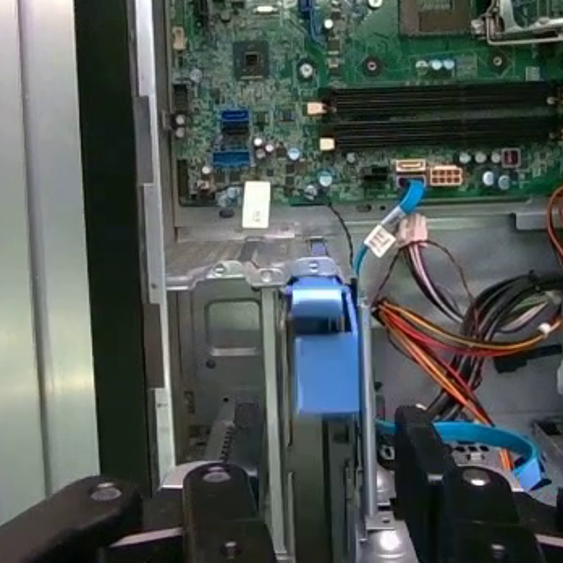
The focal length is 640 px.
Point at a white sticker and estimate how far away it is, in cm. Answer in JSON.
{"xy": [259, 190], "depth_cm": 32.8}
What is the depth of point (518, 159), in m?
0.37
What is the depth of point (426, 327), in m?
0.33
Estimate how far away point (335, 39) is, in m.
0.38
